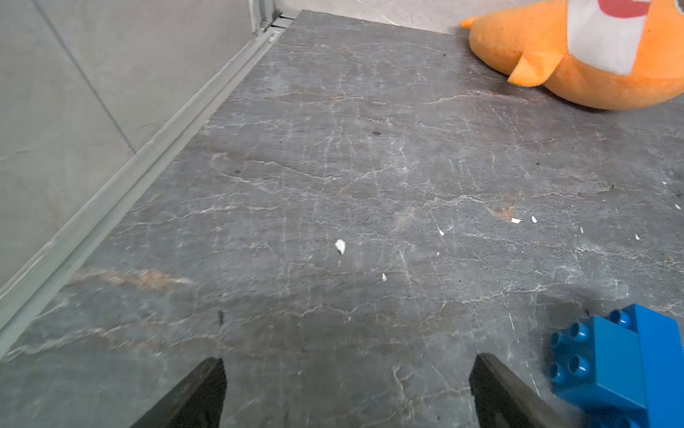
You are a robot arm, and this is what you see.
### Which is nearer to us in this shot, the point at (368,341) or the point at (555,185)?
the point at (368,341)

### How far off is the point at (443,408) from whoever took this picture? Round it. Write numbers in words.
fourteen centimetres

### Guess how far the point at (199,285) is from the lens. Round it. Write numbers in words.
seventeen centimetres

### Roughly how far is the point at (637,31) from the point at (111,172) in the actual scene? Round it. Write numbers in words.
forty-six centimetres

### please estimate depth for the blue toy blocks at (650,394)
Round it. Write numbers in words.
twelve centimetres

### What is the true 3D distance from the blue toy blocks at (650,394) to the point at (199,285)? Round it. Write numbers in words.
twenty-three centimetres

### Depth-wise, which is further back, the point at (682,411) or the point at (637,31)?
the point at (637,31)

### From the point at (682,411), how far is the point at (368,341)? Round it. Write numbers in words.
fourteen centimetres

